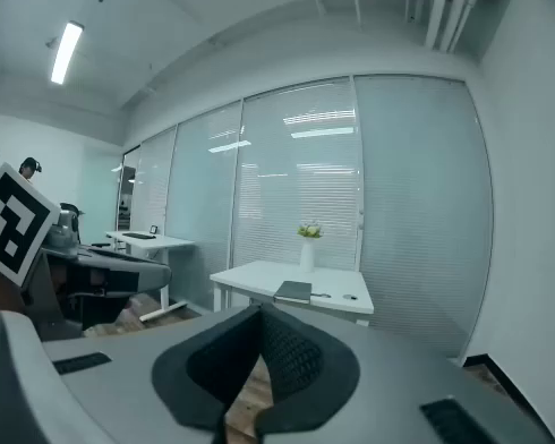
Question: closer to camera: pixel (121,168) or pixel (298,83)?
Answer: pixel (298,83)

Question: I want to know how far pixel (290,103) is from the camera. Answer in m. Leave out the unit.
Answer: 1.36

Question: Checking: how far is pixel (231,202) from my camera right now? Answer in m. Leave out the unit.
Answer: 1.52

Question: farther from camera: pixel (116,139) or pixel (355,283)?
Answer: pixel (116,139)

Question: Compute the depth of pixel (271,120) in camera coordinates. Answer in m. Leave out the unit.
Answer: 1.42

Question: Tell me the distance between pixel (121,168) and pixel (355,283). Answer in m. Leave out the unit.
Answer: 4.34

